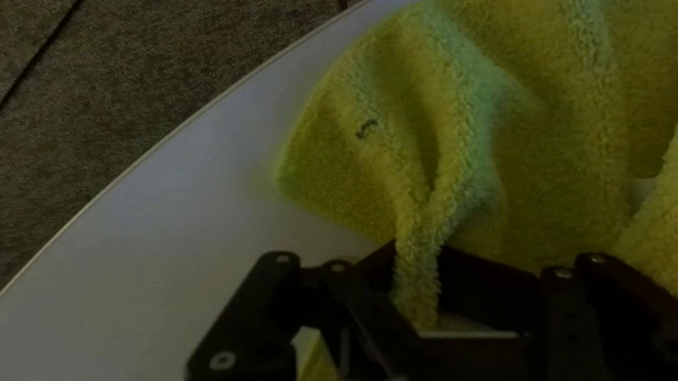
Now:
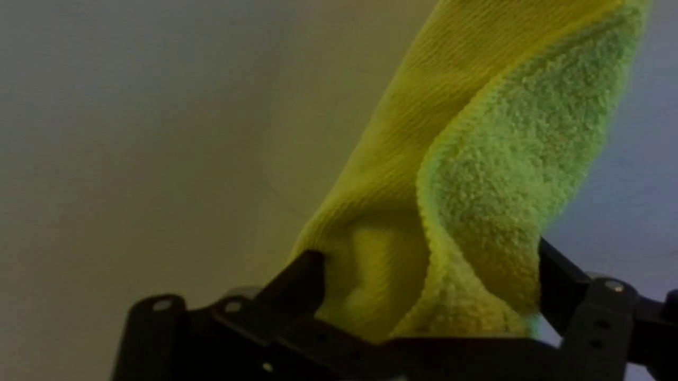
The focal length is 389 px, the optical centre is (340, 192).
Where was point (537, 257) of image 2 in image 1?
moved
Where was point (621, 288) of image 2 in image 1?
on the gripper
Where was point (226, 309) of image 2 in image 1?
on the gripper
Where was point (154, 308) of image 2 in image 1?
on the gripper
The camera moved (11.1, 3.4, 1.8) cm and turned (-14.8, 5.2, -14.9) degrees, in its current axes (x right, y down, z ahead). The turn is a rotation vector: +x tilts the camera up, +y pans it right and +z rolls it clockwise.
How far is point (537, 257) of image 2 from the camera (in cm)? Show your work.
Same point in image 1: it moved, so can't triangulate
Depth by eye ~ 12.9 cm
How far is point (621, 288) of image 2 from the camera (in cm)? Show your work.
Same point in image 1: it moves with the camera, so can't triangulate
Depth by eye ~ 10.8 cm
